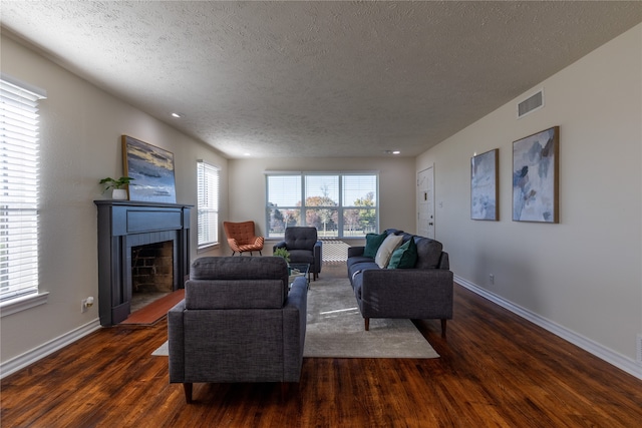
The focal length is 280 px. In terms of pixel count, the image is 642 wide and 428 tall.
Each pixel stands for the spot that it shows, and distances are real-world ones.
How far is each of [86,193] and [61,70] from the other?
1114mm

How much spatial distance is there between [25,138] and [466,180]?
16.5ft

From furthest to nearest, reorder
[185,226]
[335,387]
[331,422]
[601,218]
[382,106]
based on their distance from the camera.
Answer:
[185,226]
[382,106]
[601,218]
[335,387]
[331,422]

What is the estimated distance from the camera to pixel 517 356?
7.54 feet

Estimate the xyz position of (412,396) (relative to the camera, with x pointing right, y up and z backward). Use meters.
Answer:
(0.58, -1.16, -1.81)

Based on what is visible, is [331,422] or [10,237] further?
[10,237]

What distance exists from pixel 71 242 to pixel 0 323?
783mm

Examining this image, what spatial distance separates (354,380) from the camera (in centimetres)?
198

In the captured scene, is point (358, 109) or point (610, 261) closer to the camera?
point (610, 261)

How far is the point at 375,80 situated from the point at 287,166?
13.7 feet

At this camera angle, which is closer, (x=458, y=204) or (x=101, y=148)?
(x=101, y=148)

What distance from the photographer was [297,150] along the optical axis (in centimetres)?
584

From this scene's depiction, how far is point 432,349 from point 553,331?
1305 mm

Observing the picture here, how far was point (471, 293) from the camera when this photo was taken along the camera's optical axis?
4.09 m

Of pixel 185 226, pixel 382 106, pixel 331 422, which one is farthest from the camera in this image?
pixel 185 226

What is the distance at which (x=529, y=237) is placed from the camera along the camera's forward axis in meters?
3.05

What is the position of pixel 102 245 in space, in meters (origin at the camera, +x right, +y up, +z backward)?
(-2.23, -0.32, -2.90)

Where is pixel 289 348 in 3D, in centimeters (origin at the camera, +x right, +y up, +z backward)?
(-19, -80, -170)

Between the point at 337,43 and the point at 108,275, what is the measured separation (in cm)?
309

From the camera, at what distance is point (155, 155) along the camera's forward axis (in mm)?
3863

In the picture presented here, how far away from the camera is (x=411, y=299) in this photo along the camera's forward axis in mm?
2652

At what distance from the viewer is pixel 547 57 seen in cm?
239

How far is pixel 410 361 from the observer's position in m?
2.23
